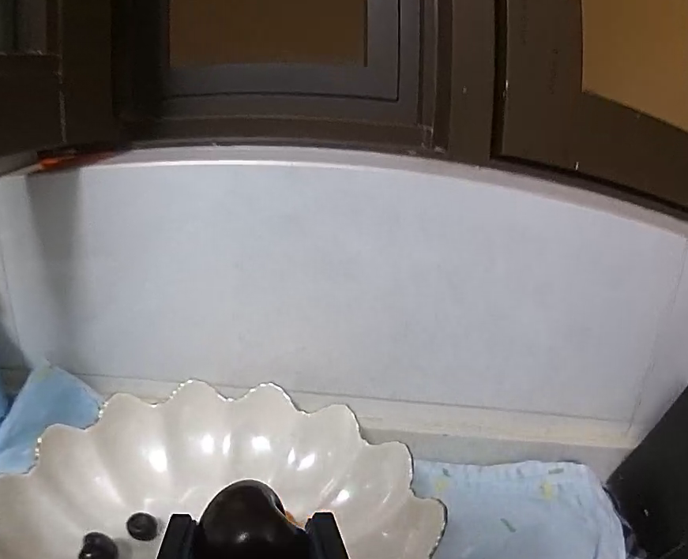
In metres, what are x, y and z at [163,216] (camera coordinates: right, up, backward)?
(-0.133, 0.051, -0.348)

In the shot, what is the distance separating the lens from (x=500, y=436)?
0.398 m

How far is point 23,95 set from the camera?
0.861 ft

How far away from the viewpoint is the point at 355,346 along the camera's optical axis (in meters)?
0.385

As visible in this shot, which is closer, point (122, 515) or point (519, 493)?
point (122, 515)

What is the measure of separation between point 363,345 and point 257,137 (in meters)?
0.206

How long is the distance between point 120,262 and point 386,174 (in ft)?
0.703

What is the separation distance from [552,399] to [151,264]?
1.176ft

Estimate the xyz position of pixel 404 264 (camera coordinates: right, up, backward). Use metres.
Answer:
(0.045, 0.012, -0.363)

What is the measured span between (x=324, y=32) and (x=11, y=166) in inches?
12.64

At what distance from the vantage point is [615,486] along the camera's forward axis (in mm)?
377

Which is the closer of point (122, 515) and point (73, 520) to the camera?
point (73, 520)

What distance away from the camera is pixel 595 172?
0.404 metres

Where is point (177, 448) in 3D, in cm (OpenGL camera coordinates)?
(-13.0, -13.1, -34.8)

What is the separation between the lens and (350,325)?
37.9cm

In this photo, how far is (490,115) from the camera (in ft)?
1.287

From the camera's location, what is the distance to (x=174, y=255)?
35.8cm

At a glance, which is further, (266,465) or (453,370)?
(453,370)

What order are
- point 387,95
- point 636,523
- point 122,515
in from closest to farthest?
point 122,515 < point 636,523 < point 387,95

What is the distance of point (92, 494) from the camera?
293mm

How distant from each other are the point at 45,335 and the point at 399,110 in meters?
0.397

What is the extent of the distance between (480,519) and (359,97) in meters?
0.396

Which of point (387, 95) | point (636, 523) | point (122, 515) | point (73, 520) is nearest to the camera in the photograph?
point (73, 520)
